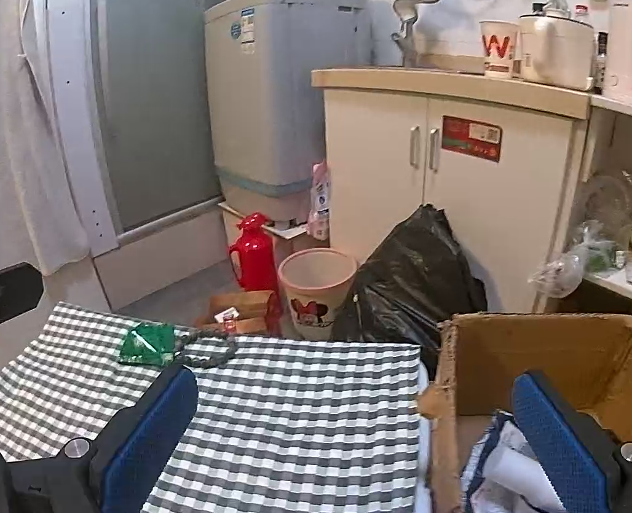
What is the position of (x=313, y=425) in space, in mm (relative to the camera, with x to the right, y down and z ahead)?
(-6, 166, 350)

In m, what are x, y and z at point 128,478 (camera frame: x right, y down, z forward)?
(-0.043, 0.048, 0.066)

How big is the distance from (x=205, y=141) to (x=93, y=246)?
59.7cm

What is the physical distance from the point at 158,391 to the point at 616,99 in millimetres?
820

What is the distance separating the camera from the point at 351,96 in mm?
935

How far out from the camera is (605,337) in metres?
0.292

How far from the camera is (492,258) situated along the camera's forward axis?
0.795 metres

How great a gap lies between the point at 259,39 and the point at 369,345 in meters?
0.930

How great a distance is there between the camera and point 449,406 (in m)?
0.238

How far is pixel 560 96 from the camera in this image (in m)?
0.528

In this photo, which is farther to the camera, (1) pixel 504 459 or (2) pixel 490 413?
(2) pixel 490 413

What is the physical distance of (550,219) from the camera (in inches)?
25.62

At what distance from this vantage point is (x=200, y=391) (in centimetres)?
39.9

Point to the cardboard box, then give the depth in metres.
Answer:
(572, 357), 0.311 metres

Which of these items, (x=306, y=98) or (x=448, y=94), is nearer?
(x=448, y=94)

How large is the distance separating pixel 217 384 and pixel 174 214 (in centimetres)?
118.6

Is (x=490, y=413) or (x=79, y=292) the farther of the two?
(x=79, y=292)

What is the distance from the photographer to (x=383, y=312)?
2.838ft
